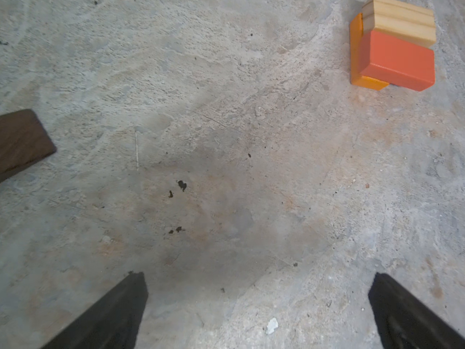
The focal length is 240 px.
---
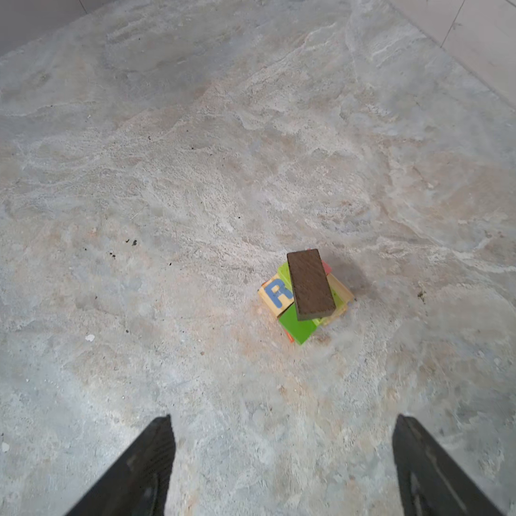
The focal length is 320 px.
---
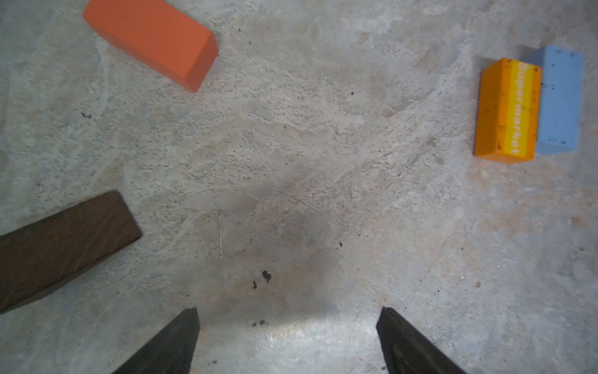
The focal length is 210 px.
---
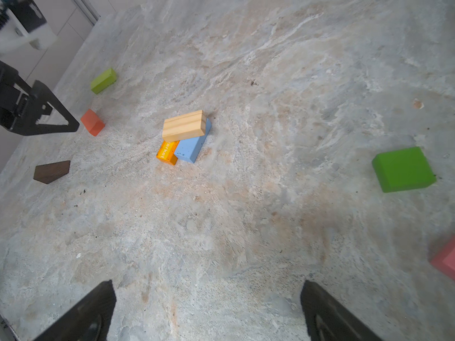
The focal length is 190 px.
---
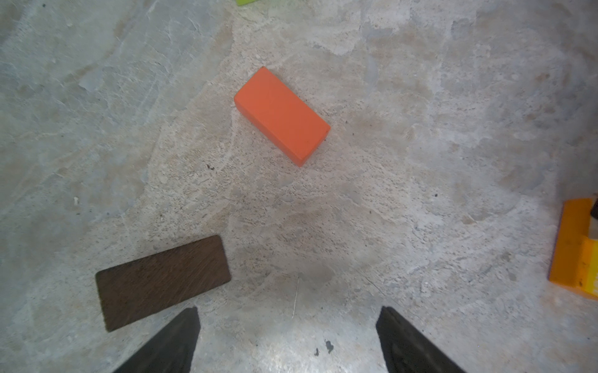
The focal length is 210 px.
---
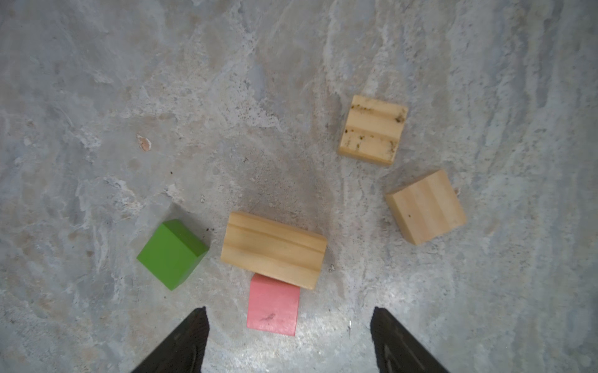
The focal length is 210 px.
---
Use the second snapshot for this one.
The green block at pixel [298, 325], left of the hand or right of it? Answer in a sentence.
The side of the gripper that the green block at pixel [298, 325] is on is the right.
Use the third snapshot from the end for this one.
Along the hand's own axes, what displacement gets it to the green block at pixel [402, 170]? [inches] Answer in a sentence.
The move that takes the tool tip to the green block at pixel [402, 170], in its own frame, is 6.6 inches to the right, 1.0 inches up and 3.4 inches forward.
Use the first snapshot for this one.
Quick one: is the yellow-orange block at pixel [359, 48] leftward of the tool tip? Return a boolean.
False
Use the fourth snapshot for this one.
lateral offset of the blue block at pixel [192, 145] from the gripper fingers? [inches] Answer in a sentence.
The lateral shift required before the jaws line up with the blue block at pixel [192, 145] is 0.6 inches to the left.
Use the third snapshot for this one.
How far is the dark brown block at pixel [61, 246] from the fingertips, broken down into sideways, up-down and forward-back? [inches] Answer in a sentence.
Relative to the jaws and in their own frame, the dark brown block at pixel [61, 246] is 4.4 inches to the left, 0.8 inches up and 0.9 inches forward.
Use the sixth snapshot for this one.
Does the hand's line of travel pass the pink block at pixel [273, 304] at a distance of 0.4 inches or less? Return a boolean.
False
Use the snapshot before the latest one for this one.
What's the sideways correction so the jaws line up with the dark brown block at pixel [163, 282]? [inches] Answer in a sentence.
Relative to the jaws, the side-to-side position of the dark brown block at pixel [163, 282] is 2.8 inches to the left.
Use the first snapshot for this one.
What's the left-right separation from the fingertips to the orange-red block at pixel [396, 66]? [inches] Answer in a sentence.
The side offset from the fingertips to the orange-red block at pixel [396, 66] works out to 4.3 inches to the right.
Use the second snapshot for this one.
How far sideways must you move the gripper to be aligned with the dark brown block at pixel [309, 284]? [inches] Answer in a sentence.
In the left-right direction, the dark brown block at pixel [309, 284] is displaced from the claw by 1.0 inches to the right.
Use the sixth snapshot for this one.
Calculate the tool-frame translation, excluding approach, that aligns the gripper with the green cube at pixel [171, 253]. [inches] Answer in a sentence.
Lining up the fingers on the green cube at pixel [171, 253] means moving them 2.8 inches to the left and 0.0 inches up.
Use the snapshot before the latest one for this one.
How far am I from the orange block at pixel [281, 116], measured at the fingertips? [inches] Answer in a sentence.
From the fingertips, the distance to the orange block at pixel [281, 116] comes to 4.3 inches.
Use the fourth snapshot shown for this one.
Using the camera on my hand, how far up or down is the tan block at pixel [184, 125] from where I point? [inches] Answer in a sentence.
To line the gripper up with the tan block at pixel [184, 125] in its own frame, it must move 1.5 inches up.
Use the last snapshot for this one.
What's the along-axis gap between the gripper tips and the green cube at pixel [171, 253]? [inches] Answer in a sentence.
Projected onto the approach axis, the distance from the fingertips to the green cube at pixel [171, 253] comes to 1.7 inches.
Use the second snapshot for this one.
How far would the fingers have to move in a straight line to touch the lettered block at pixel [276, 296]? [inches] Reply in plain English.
Straight-line range from the fingertips to the lettered block at pixel [276, 296]: 8.0 inches.
